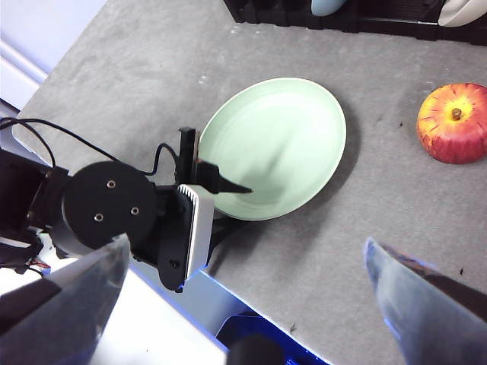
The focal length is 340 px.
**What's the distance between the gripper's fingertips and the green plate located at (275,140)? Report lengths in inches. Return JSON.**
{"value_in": 13.0}

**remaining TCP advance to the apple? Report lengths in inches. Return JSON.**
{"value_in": 7.3}

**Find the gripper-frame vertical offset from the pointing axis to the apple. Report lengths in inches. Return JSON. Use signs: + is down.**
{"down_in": -0.6}

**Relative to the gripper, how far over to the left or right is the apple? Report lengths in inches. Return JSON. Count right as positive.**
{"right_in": 7.0}

